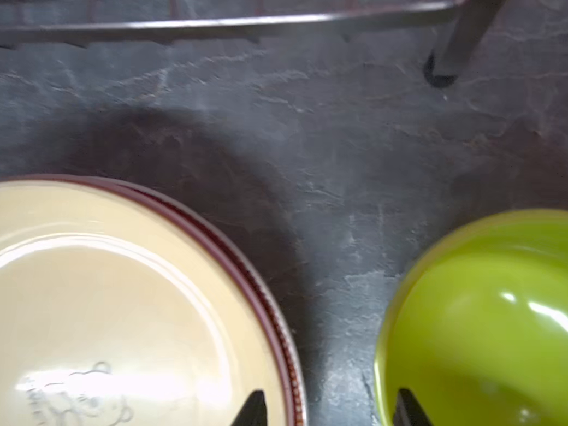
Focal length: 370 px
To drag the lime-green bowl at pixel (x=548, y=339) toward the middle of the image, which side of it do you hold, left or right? Left.
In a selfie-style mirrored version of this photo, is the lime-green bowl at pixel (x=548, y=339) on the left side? Yes.
